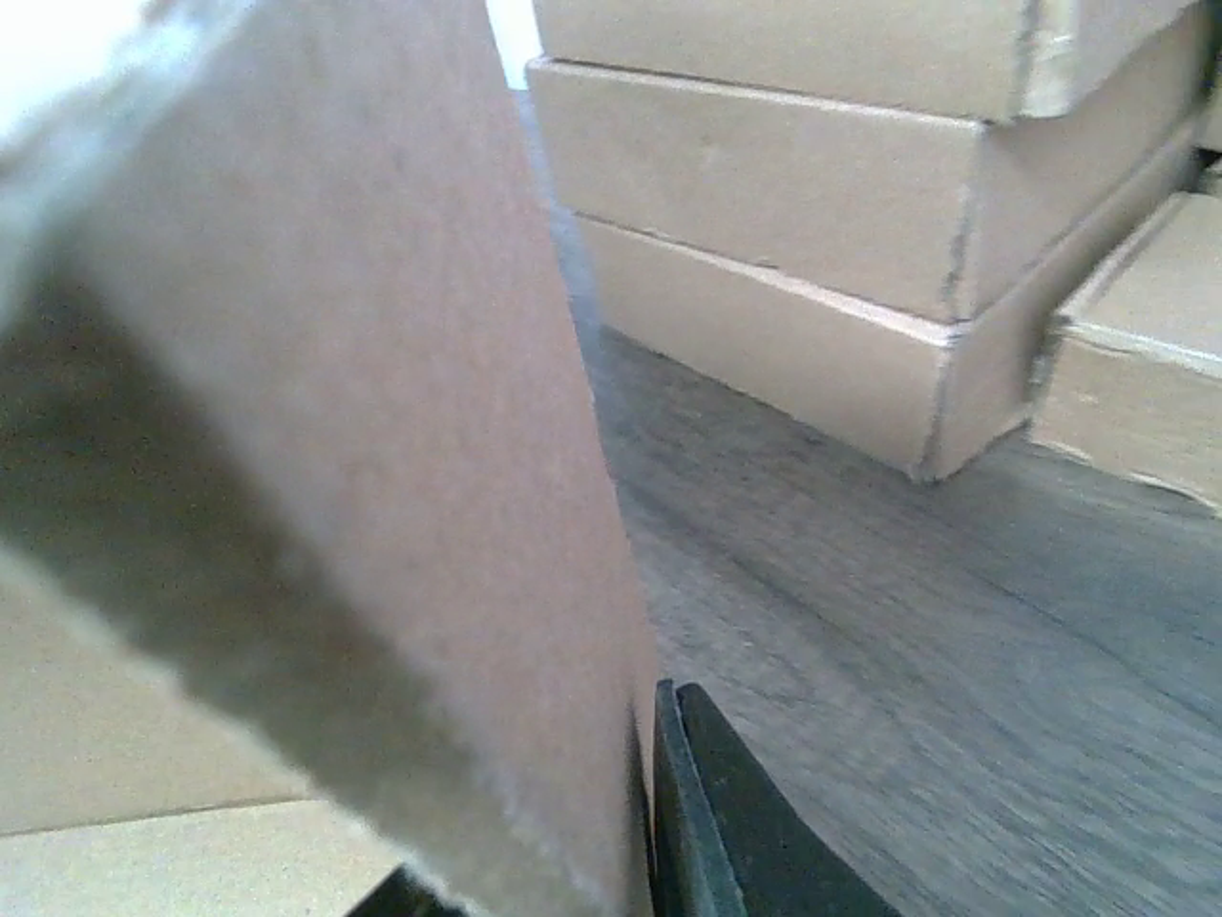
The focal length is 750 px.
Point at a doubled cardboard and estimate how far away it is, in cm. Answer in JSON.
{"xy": [982, 58], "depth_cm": 17.4}
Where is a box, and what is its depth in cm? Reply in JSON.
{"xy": [919, 392], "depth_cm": 24.0}
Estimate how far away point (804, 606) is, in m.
0.238
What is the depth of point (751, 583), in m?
0.248
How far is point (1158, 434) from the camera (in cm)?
23.3
